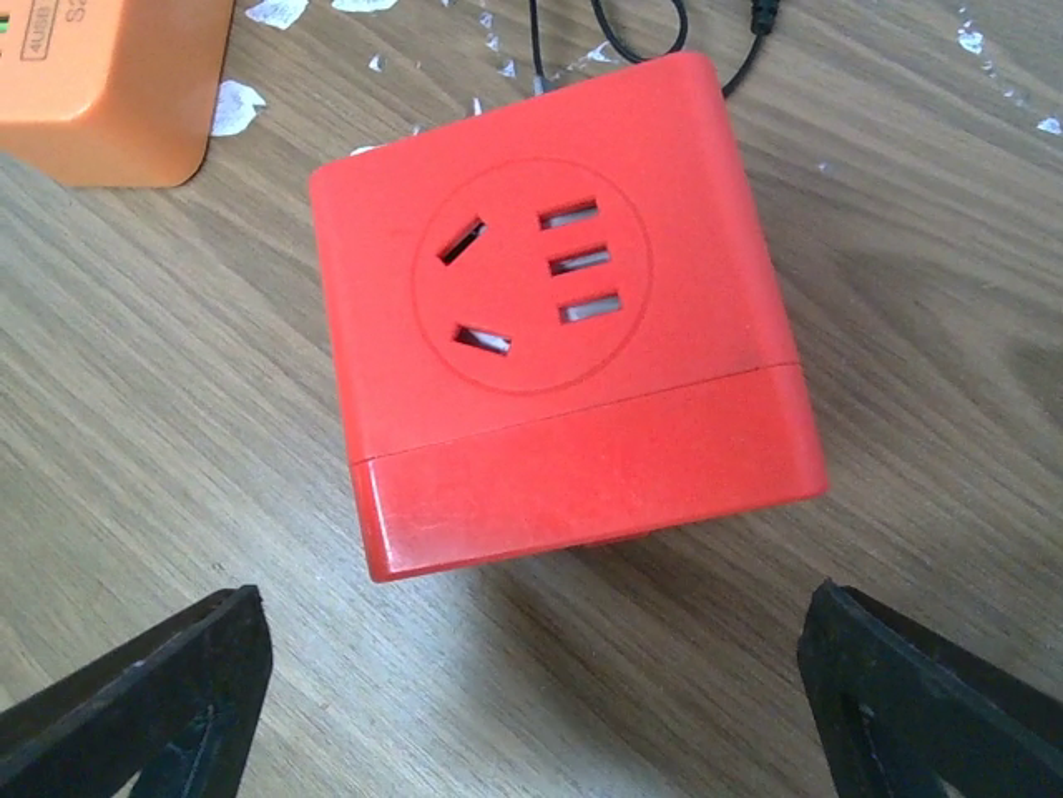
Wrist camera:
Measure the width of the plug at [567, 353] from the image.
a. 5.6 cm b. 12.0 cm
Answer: a.
